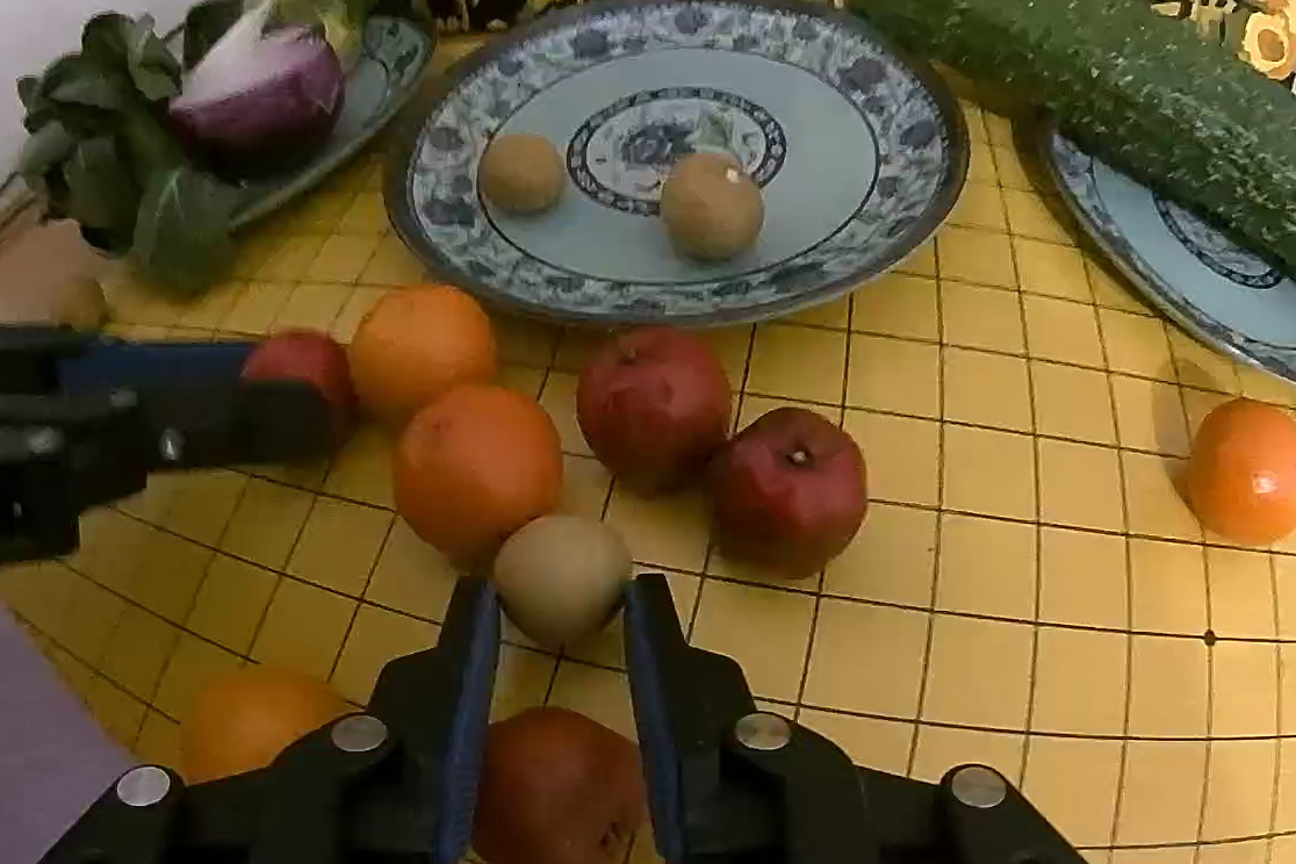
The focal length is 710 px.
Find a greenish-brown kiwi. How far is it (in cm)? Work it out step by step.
Location: (563, 576)
Opposite edges: (523, 527), (603, 626)
Apparent size = √((603 - 523)² + (626 - 527)²) = 127 px
Real size ≈ 2.2 cm
Distance from the camera = focal length × real size / apparent size = 710 × 2.2 / 127 = 12.3 cm
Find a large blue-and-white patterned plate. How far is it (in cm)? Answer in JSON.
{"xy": [900, 225], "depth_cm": 16.0}
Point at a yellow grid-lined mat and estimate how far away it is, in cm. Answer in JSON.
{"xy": [1086, 562], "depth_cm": 11.8}
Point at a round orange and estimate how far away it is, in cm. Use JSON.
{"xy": [476, 472], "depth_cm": 12.8}
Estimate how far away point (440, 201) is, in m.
0.20
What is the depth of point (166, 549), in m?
0.17
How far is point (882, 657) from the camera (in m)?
0.12
